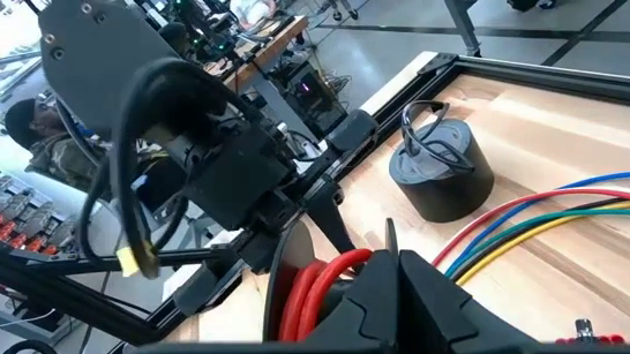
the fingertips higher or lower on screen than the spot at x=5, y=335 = higher
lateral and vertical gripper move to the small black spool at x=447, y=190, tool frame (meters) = right by 0.084, then down by 0.074
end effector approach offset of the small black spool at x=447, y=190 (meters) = 0.292
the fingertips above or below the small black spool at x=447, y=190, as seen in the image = below
